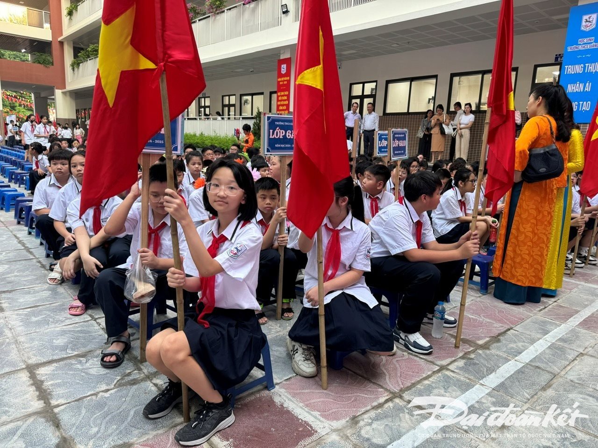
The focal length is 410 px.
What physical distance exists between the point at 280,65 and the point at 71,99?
21110 mm

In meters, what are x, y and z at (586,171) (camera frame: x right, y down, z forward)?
(3.49, -0.65, 5.01)

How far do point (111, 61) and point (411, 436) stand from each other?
2450 mm

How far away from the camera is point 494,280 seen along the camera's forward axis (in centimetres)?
495

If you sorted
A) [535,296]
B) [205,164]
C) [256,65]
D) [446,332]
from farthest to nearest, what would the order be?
[256,65] → [205,164] → [535,296] → [446,332]

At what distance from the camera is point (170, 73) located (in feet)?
6.78

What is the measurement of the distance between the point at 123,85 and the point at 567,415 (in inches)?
121

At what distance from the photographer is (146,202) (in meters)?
2.38

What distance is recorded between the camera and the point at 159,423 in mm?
2207

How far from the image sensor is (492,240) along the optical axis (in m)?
4.54

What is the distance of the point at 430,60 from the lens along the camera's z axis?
12.7 m

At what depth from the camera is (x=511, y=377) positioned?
279 centimetres

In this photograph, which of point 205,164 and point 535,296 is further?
point 205,164

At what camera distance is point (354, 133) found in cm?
584

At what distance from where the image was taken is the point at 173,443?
2.06m

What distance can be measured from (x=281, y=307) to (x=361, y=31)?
31.3ft

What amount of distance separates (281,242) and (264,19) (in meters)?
12.5

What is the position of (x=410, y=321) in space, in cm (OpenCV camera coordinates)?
(85, 74, 313)

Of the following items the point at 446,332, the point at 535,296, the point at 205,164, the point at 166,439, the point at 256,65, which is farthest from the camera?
the point at 256,65

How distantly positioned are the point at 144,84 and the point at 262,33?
1308 cm

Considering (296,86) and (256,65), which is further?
(256,65)

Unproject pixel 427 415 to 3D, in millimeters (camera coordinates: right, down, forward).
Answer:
(731, 1090, 2338)

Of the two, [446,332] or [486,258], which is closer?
[446,332]
